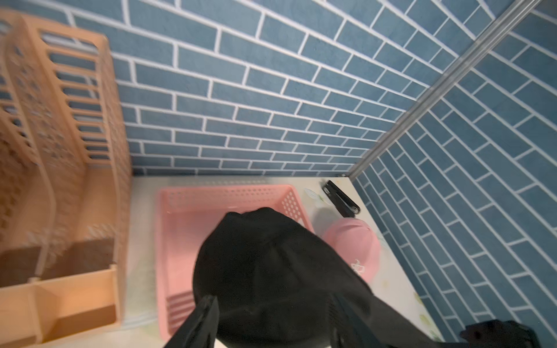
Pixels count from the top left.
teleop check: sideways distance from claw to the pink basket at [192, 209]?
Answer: 195 mm left
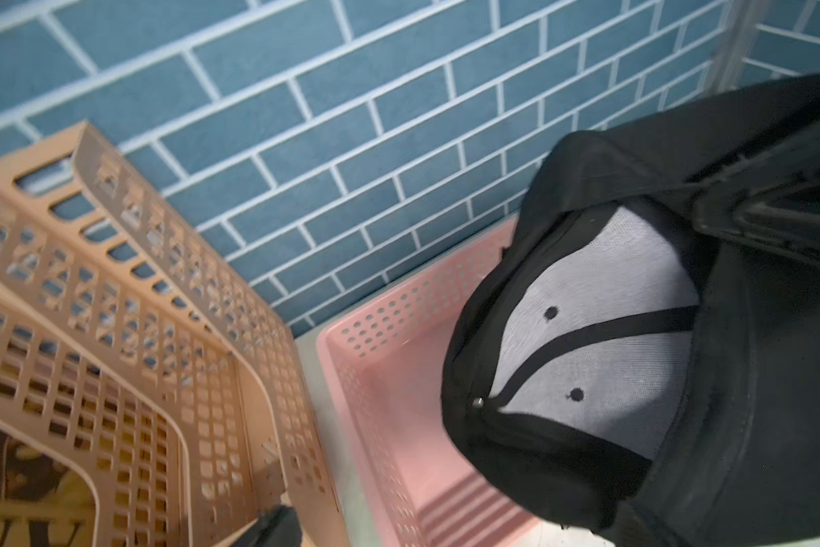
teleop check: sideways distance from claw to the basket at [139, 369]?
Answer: 278 mm left
